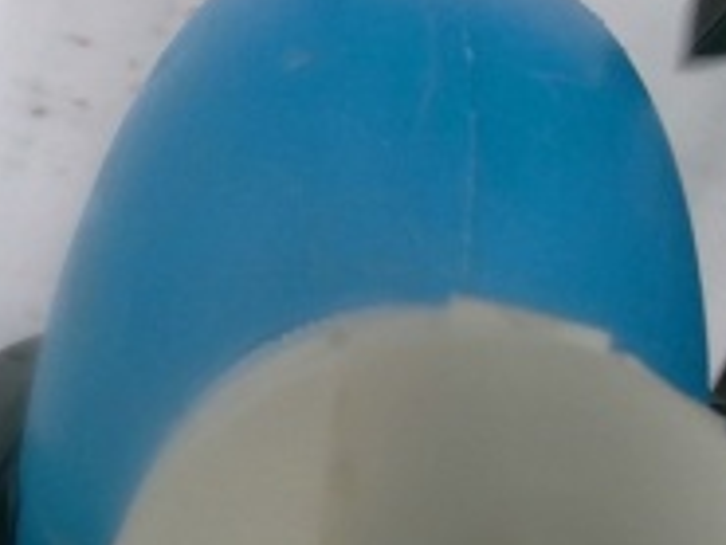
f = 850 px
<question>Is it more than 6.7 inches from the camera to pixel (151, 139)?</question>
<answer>No</answer>
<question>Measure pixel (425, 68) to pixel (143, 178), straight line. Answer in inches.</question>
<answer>1.2 inches</answer>
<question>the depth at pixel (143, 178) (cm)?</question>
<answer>8.5 centimeters</answer>
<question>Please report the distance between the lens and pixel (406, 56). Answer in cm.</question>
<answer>8.8 centimeters</answer>
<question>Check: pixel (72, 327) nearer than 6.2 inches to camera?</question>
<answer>Yes</answer>
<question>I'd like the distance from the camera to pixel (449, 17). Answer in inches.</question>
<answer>3.6 inches</answer>
